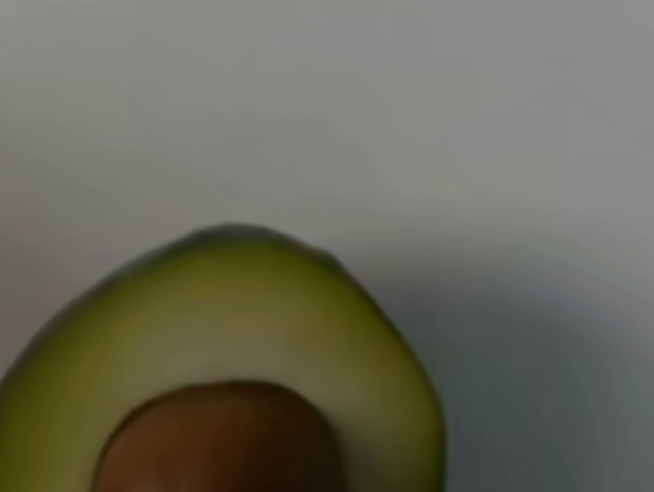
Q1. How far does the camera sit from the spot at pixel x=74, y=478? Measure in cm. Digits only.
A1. 16.1

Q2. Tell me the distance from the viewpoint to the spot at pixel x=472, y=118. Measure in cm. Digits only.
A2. 19.4

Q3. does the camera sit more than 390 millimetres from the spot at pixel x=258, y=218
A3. No.

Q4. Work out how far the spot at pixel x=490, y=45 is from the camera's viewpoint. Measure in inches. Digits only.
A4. 7.6

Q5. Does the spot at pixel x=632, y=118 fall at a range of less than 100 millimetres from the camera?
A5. No.

